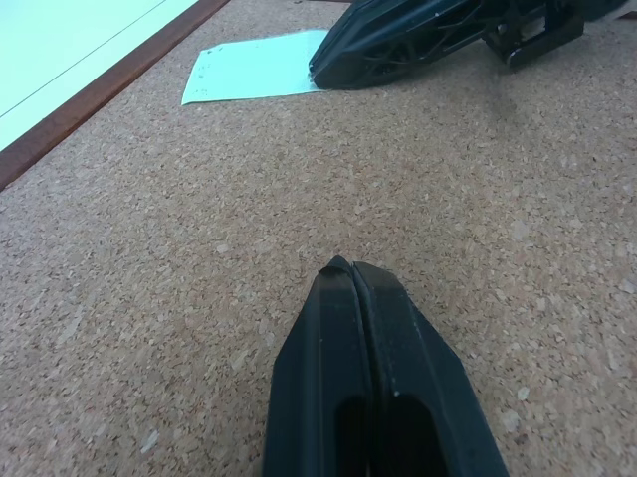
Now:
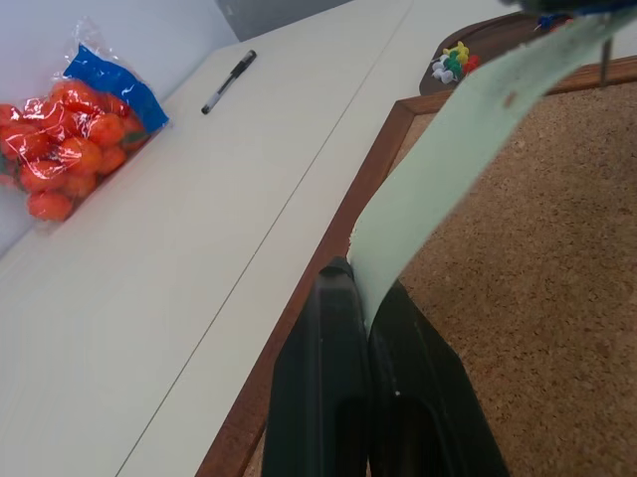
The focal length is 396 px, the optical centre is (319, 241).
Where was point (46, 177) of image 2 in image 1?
out of view
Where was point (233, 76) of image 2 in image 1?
out of view
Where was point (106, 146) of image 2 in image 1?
out of view
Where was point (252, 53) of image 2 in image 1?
out of view
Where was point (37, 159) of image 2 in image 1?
out of view
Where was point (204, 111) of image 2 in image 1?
out of view
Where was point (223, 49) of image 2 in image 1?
out of view
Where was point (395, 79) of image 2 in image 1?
out of view
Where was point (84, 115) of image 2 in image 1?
out of view
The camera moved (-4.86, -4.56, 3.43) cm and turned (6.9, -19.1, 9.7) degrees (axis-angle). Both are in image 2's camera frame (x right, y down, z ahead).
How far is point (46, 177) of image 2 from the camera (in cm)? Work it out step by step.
In image 1: out of view, so can't triangulate
Depth by eye: about 41.6 cm
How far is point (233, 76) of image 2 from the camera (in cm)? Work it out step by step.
In image 1: out of view, so can't triangulate
Depth by eye: about 52.0 cm
